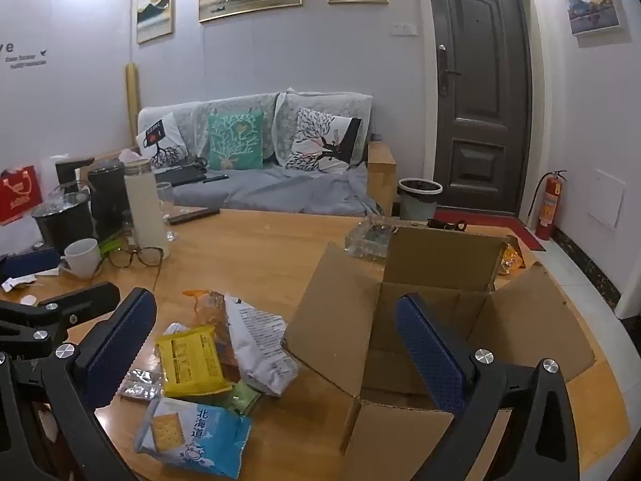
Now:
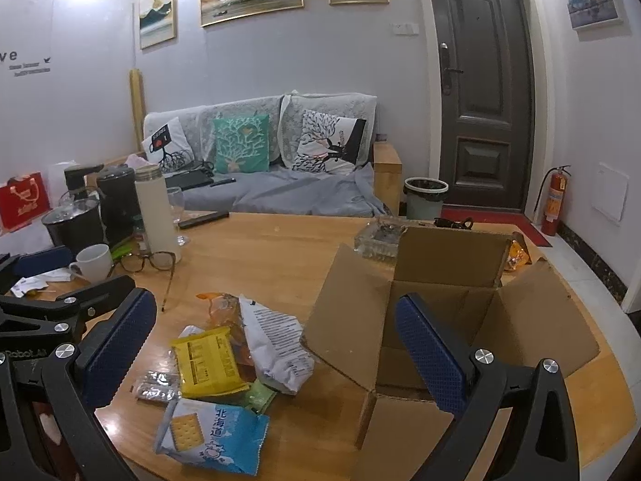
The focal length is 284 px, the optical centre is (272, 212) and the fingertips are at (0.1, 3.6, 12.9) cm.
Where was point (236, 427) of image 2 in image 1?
[217, 429]
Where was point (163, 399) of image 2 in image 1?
[146, 397]
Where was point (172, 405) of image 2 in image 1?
[153, 404]
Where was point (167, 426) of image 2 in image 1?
[148, 425]
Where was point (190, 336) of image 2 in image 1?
[175, 334]
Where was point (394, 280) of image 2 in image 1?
[383, 282]
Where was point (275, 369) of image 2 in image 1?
[259, 370]
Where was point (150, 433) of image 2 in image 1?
[132, 432]
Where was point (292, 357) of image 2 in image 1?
[277, 358]
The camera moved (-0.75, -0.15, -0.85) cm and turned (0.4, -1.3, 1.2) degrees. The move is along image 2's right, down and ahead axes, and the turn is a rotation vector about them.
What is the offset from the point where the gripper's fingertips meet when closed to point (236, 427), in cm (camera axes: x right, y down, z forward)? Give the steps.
In image 1: (217, 429)
Lens distortion: too large to triangulate
Depth by eye ~ 20.7 cm
Right of the camera ~ -3.4 cm
Down from the camera ~ 20.1 cm
From the fingertips = (right, down, depth) - fingertips = (-3.4, 20.1, 20.7) - (0.1, 3.6, 12.9) = (-3.5, 16.5, 7.8) cm
Between the fingers? no
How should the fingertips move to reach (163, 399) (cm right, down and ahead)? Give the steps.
In image 1: (146, 397)
Lens distortion: too large to triangulate
Depth by eye ~ 26.4 cm
Right of the camera ~ -12.9 cm
Down from the camera ~ 22.2 cm
From the fingertips = (right, down, depth) - fingertips = (-12.9, 22.2, 26.4) - (0.1, 3.6, 12.9) = (-13.0, 18.6, 13.5) cm
Between the fingers? no
